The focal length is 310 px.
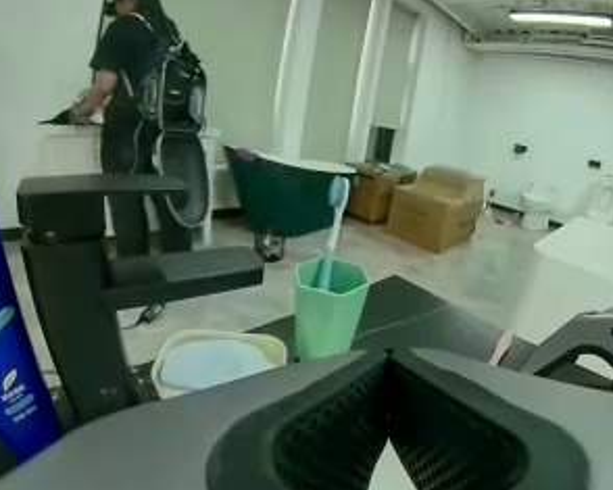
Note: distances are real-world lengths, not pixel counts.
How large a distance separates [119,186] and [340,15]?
345.1 centimetres

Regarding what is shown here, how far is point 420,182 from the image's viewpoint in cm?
280.2

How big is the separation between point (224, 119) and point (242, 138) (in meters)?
0.24

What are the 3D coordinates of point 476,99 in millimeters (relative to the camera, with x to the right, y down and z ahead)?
(2586, -2266, 4066)

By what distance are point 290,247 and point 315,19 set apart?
206.9 centimetres

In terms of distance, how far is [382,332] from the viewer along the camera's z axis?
14.10 inches

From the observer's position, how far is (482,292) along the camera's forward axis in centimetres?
195.6

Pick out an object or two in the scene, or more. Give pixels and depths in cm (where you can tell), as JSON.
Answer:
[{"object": "small white dish", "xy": [215, 361], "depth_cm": 26.9}, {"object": "person", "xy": [132, 111]}, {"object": "black faucet", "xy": [92, 267]}, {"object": "cup", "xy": [328, 311], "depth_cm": 26.6}]

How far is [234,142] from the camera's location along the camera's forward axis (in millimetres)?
2729

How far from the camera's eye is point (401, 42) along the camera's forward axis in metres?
3.34

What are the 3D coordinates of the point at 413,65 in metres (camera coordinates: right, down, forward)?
(1.320, -2.334, 3.501)

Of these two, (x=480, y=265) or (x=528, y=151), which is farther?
(x=528, y=151)

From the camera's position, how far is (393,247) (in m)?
2.57

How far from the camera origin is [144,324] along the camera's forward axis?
1.44 metres

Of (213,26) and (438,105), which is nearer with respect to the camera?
(213,26)

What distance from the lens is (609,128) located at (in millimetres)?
2718

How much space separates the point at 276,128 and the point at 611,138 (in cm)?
426.6

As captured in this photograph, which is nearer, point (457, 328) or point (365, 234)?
point (457, 328)
